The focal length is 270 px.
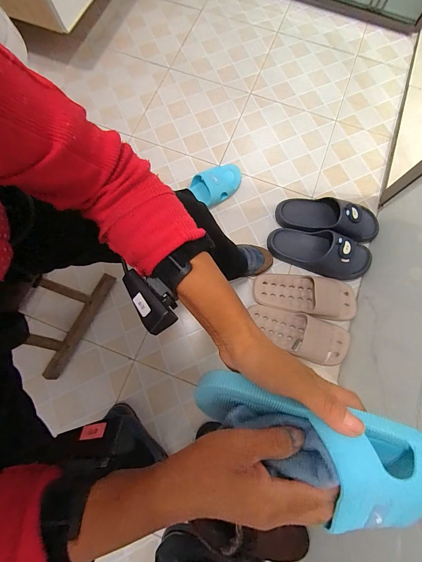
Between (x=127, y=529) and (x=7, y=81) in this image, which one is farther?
(x=127, y=529)

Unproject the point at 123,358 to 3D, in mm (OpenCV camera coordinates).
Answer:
(-224, 193, 752)

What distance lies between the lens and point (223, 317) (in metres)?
0.253

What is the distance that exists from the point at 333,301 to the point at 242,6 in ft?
3.958

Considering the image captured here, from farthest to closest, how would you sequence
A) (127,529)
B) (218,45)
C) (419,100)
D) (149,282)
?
(218,45) > (419,100) > (149,282) > (127,529)

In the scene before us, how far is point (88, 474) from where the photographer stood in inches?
10.12

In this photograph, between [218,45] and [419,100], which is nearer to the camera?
[419,100]

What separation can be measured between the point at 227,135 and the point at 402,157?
0.569m

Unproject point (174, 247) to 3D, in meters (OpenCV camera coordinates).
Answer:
(-0.035, -0.035, 0.262)

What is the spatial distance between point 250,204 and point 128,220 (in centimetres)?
60.9

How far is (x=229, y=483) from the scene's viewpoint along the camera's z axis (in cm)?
21.5

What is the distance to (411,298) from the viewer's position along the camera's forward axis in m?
0.666

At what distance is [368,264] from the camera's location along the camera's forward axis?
0.730 metres

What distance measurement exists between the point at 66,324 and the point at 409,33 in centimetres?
160.4

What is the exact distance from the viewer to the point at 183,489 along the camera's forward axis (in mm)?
221

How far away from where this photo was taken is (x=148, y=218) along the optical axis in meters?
0.268

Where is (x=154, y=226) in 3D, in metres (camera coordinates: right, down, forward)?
(-0.055, -0.056, 0.267)

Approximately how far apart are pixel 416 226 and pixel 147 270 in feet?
2.521

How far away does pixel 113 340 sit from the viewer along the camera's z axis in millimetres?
763

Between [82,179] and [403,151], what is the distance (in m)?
0.990

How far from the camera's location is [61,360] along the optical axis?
2.394ft

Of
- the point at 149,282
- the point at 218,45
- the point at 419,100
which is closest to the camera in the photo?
the point at 149,282

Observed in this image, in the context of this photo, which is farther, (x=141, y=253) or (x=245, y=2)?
(x=245, y=2)
